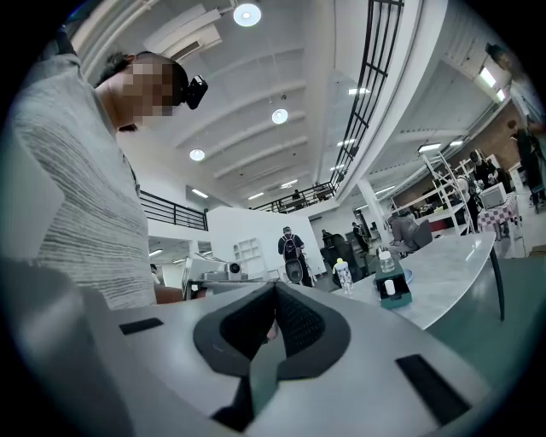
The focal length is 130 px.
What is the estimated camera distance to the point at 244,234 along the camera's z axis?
4.415m

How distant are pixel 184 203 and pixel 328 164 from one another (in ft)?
20.597

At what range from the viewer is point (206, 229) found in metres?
4.771

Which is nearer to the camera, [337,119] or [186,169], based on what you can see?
[337,119]

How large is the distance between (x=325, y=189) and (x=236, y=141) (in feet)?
14.574

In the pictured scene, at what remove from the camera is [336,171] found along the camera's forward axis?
502.2 cm

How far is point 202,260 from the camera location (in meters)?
0.191

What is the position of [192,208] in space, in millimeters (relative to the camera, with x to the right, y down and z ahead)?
(-3370, -419, 4645)

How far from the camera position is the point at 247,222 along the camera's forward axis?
453.6 centimetres

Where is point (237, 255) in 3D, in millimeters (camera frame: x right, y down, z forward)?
(-1316, 1253, 4216)

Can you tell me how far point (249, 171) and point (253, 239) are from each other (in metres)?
3.690

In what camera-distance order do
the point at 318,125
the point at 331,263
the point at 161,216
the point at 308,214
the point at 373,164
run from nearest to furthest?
the point at 331,263, the point at 373,164, the point at 161,216, the point at 318,125, the point at 308,214

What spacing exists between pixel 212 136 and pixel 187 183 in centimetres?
205.2

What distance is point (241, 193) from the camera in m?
6.786

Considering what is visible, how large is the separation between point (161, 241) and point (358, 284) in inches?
200.91

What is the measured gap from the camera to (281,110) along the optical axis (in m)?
3.231

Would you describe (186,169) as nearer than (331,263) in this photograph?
No

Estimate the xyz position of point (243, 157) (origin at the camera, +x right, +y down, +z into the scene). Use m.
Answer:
(-1.482, -2.814, 5.450)

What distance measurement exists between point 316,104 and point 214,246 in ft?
19.782

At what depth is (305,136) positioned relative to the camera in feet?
16.902

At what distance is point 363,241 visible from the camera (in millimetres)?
4710

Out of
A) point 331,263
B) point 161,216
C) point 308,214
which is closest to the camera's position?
point 331,263

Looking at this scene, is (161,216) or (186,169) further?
(186,169)
